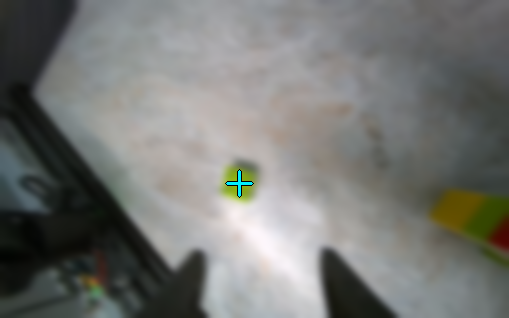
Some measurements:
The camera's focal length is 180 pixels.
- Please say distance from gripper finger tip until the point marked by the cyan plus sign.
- 10.8 cm.
